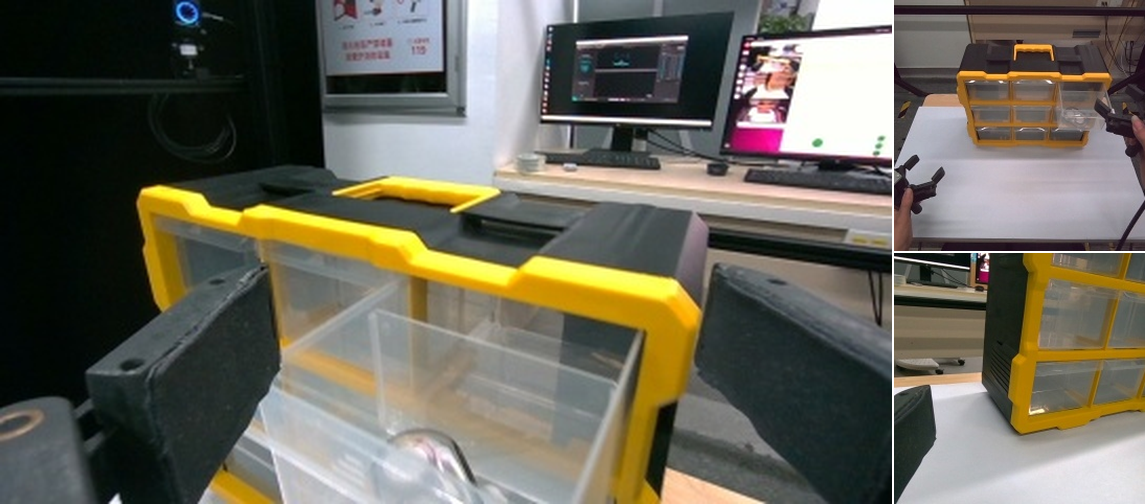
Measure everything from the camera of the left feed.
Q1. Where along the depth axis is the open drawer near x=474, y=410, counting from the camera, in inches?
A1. 7.8

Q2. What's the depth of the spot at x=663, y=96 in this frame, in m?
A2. 1.483

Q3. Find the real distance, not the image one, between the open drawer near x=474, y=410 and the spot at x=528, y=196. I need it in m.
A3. 1.257

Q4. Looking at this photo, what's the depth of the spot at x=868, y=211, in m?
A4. 1.045

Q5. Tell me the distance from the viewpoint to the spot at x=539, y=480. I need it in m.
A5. 0.194

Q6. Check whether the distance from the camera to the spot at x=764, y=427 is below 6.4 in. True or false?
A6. True

